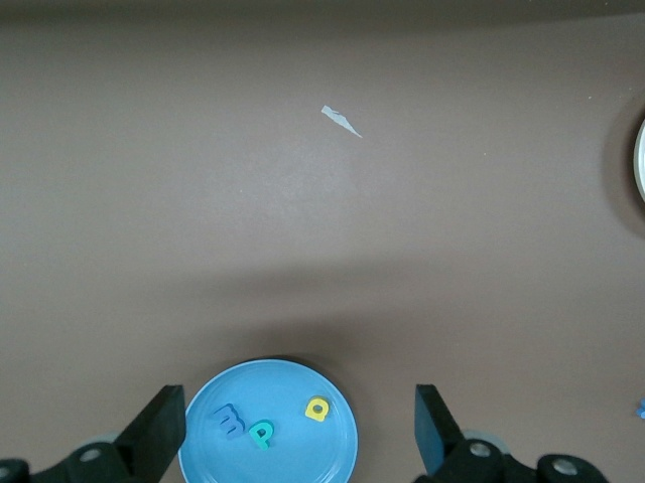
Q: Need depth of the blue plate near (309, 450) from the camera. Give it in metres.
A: ~0.452 m
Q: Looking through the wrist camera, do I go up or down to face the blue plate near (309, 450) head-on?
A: down
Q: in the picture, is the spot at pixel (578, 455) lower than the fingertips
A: yes
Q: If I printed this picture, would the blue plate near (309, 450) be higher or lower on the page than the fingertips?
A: lower
